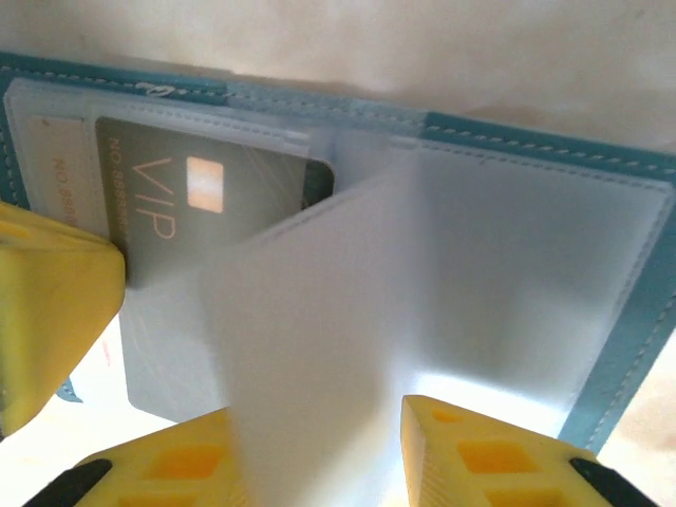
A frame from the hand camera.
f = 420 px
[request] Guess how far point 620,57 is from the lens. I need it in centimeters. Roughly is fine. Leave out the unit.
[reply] 8
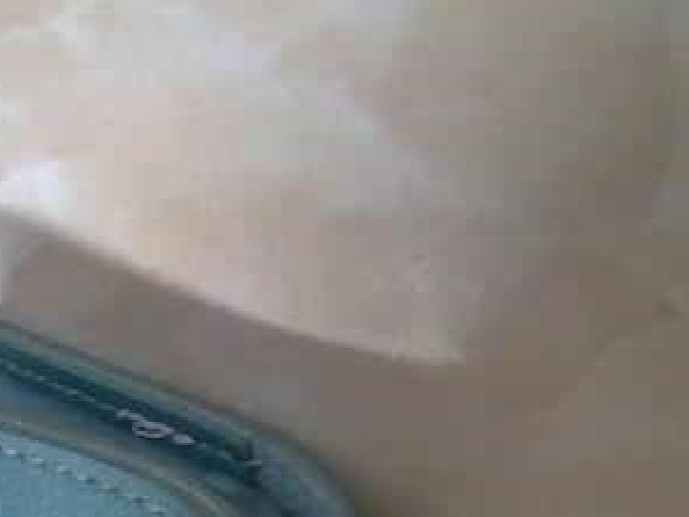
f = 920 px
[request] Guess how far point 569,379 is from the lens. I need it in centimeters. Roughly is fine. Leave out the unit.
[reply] 7
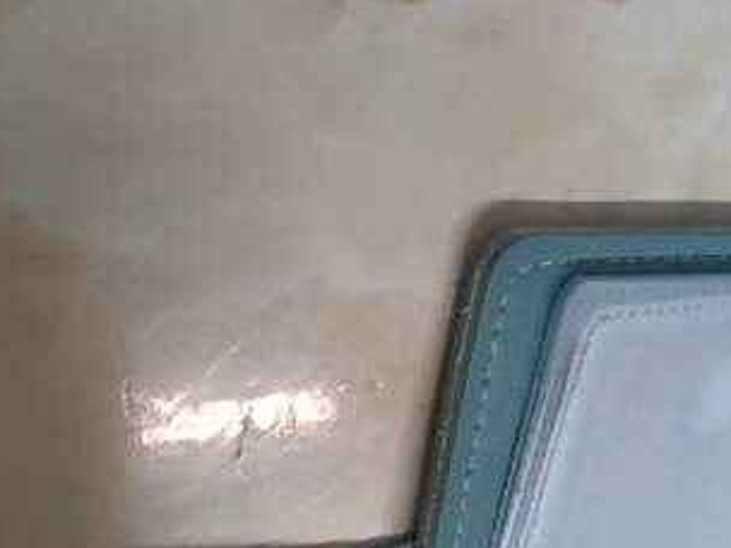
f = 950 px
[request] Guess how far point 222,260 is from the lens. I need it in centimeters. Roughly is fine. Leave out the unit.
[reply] 9
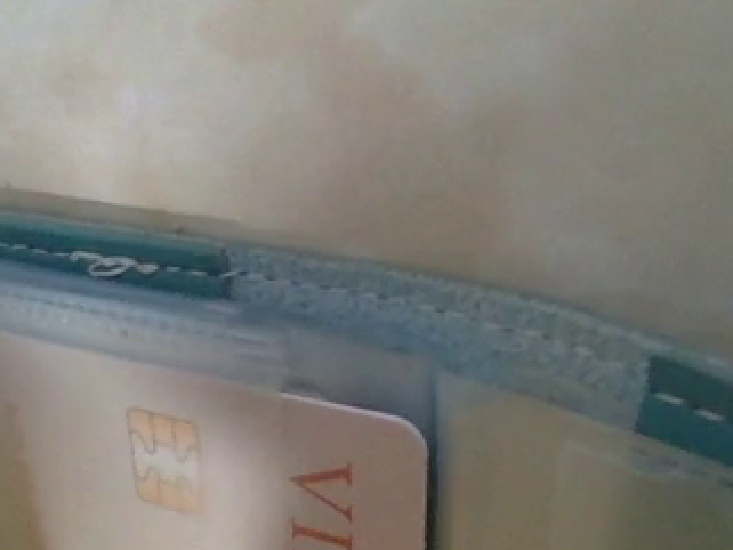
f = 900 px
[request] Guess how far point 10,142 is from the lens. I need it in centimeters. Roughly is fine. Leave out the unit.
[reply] 10
